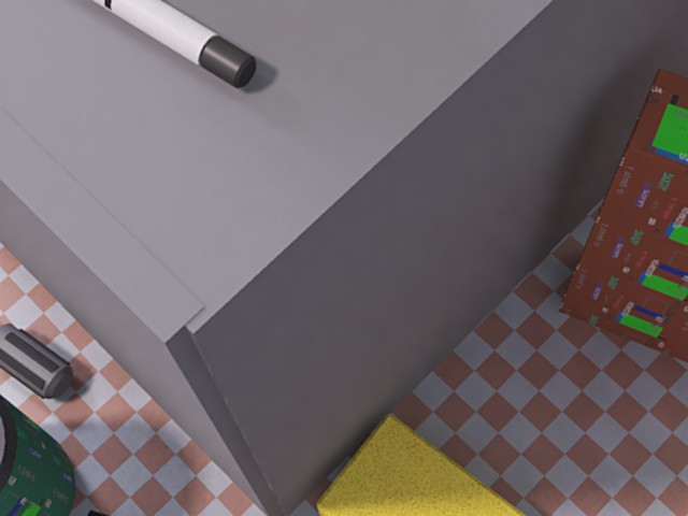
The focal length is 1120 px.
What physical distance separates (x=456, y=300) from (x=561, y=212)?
89 mm

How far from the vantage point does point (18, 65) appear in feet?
1.120

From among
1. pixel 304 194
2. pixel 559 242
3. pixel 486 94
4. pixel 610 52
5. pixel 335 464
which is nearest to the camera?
pixel 304 194

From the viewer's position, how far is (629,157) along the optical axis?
1.482 ft

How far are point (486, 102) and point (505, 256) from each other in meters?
0.201

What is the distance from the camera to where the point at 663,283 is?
0.539 m

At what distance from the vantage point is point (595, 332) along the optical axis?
622 mm

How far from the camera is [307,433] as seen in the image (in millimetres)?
493

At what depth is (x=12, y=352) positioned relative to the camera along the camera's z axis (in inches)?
23.89

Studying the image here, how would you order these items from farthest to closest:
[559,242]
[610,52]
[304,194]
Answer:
1. [559,242]
2. [610,52]
3. [304,194]

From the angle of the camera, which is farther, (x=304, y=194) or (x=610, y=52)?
(x=610, y=52)

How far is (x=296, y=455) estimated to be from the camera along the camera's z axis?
505 millimetres

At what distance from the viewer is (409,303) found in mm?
470

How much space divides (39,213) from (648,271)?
317mm

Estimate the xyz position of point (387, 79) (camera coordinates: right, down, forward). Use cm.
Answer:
(1.3, -5.4, 33.5)

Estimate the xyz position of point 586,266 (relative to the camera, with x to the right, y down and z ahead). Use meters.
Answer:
(0.121, 0.004, 0.559)

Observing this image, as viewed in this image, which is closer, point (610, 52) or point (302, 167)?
point (302, 167)

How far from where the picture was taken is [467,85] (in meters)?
0.337

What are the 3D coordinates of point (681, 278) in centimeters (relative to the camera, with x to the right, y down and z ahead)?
(15.9, 1.0, 52.7)

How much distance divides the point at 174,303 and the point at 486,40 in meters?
0.123

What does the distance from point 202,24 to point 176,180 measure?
0.176 feet

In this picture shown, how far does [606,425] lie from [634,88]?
0.189 m
